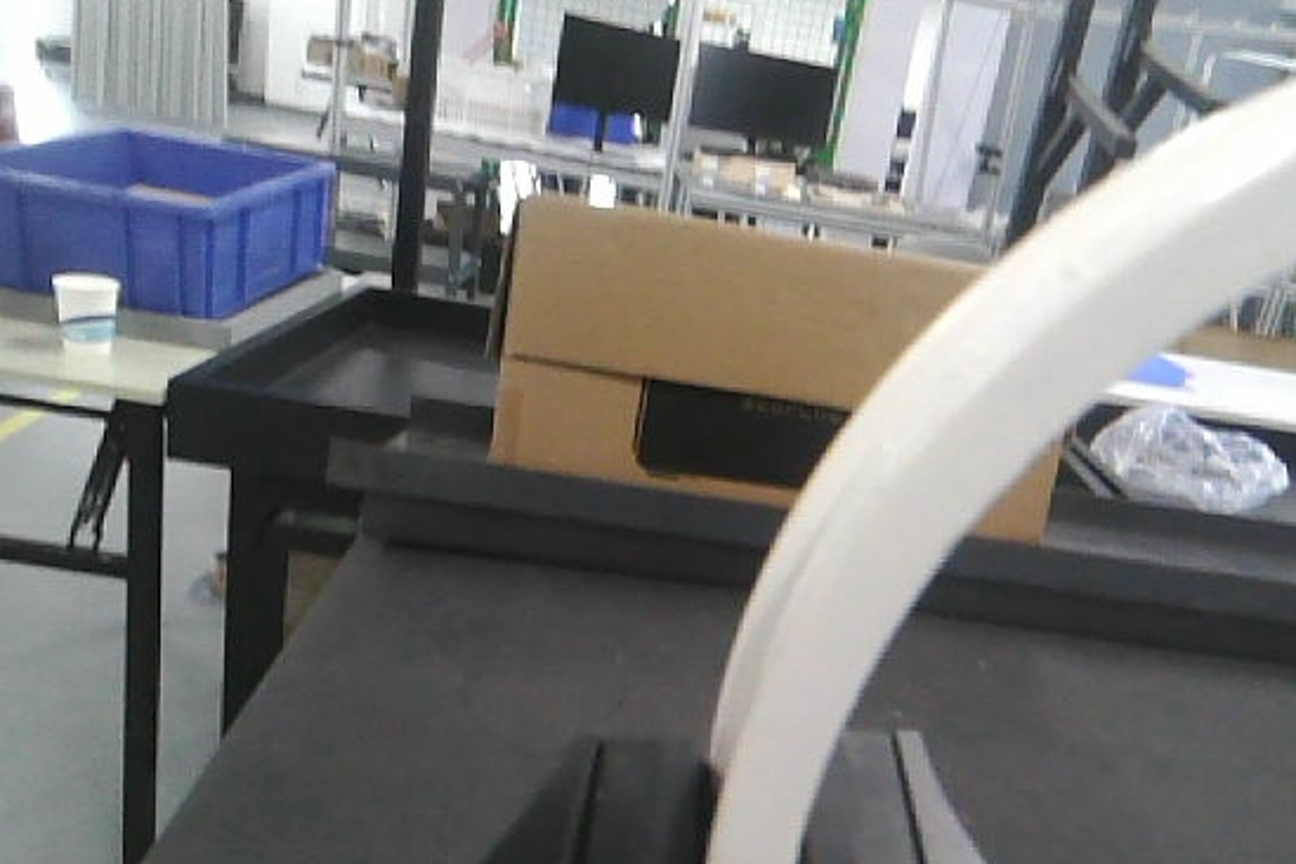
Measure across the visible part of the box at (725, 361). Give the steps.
Actual size ≈ 21.0 cm
Opposite edges: (705, 492), (746, 229)
Size in pixels = √((746 − 705)² + (492 − 229)²) = 266 px
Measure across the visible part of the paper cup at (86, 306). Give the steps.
Actual size ≈ 8.8 cm
Opposite edges: (86, 275), (86, 352)
Size in pixels = 352 − 275 = 77 px
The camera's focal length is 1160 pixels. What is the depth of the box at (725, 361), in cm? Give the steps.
Distance = focal length × actual size ÷ size in pixels = 1160 × 21.0 ÷ 266 = 91.6 cm
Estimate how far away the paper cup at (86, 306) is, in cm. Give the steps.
Distance = focal length × actual size ÷ size in pixels = 1160 × 8.8 ÷ 77 = 132.6 cm
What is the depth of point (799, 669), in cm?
8.5
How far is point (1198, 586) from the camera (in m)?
0.959
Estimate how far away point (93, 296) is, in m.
1.332
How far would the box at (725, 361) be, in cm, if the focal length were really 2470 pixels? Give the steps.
Distance = focal length × actual size ÷ size in pixels = 2470 × 21.0 ÷ 266 = 195.0 cm
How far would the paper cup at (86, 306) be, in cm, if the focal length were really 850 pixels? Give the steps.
Distance = focal length × actual size ÷ size in pixels = 850 × 8.8 ÷ 77 = 97.1 cm
